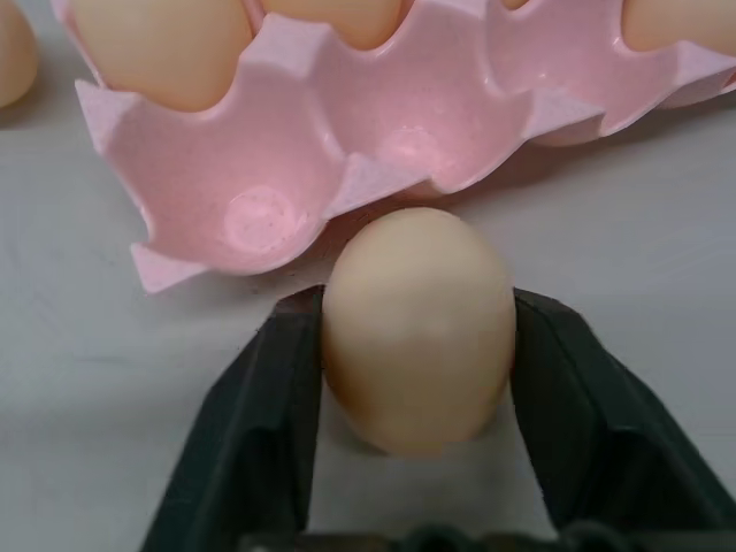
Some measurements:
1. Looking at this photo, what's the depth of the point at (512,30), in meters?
It's roughly 0.120 meters from the lens.
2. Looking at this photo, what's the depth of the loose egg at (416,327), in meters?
It's roughly 0.078 meters from the lens.
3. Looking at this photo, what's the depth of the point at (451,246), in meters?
It's roughly 0.085 meters from the lens.
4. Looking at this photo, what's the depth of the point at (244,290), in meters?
It's roughly 0.111 meters from the lens.
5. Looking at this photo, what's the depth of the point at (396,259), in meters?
It's roughly 0.084 meters from the lens.
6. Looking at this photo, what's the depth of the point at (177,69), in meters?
It's roughly 0.103 meters from the lens.
